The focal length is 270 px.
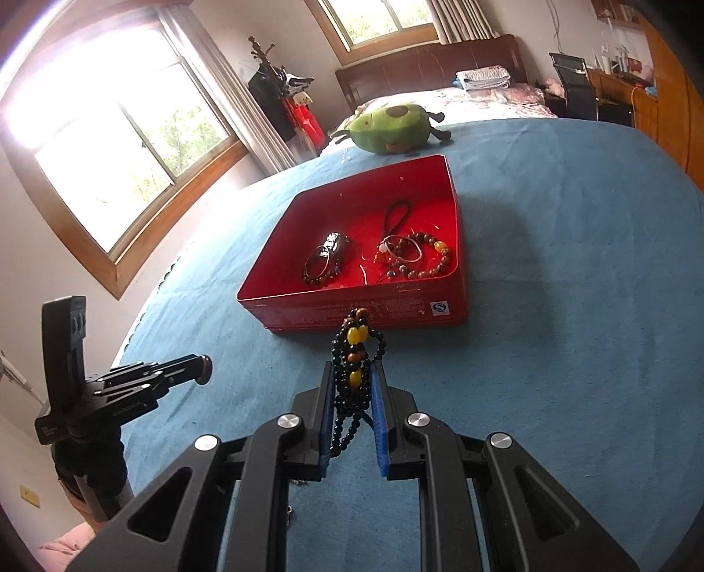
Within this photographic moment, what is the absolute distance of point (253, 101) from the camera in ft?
5.270

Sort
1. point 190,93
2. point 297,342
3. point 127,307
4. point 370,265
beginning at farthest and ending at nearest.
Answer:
point 190,93 > point 127,307 > point 370,265 > point 297,342

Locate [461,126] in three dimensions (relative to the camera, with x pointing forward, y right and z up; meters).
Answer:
(0.502, 0.259, 0.408)

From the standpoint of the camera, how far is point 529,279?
22.7 centimetres

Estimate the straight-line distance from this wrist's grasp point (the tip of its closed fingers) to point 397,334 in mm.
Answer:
137

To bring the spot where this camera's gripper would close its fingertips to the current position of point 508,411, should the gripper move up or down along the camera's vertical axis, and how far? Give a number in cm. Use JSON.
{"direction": "down", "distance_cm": 5.1}

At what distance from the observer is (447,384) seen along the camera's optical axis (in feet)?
0.683

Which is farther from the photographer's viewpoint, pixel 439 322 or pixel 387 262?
pixel 387 262

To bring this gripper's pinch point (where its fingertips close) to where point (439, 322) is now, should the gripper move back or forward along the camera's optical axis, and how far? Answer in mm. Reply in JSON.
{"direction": "forward", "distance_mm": 107}

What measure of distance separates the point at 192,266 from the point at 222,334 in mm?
379

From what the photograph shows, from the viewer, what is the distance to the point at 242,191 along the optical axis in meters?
0.891

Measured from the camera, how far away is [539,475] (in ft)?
0.149

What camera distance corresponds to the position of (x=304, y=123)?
1.977 meters

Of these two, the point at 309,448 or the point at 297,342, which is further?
the point at 297,342

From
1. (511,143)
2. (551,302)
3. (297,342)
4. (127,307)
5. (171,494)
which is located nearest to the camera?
(171,494)

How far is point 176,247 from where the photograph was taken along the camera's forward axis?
1.373 metres

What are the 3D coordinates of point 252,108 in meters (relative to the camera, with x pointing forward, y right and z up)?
(1.618, -0.776, 1.495)

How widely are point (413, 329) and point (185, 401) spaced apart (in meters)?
0.338

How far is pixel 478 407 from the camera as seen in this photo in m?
0.185

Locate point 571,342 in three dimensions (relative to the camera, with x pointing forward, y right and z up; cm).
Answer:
(17.3, 18.9, -3.8)

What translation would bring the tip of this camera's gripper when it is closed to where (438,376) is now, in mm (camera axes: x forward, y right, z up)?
(87, 73, -29)

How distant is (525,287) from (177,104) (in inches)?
89.53

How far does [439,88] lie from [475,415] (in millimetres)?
2720

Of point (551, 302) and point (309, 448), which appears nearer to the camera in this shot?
point (309, 448)

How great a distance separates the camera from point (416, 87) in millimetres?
1910

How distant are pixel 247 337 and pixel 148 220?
1485mm

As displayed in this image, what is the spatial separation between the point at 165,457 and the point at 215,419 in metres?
0.130
